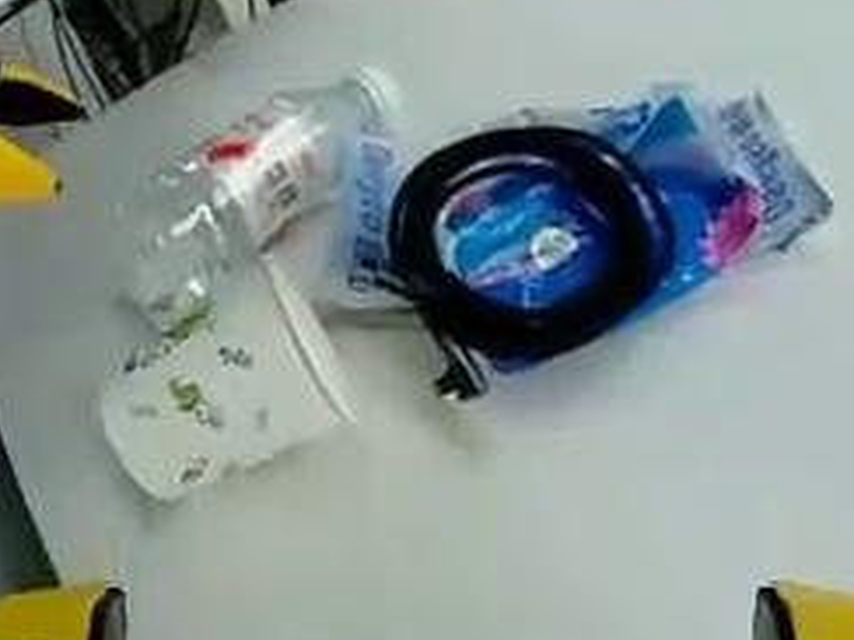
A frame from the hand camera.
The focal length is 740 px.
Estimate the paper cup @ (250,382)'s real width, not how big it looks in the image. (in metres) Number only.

0.050

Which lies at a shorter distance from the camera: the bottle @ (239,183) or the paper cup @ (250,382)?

paper cup

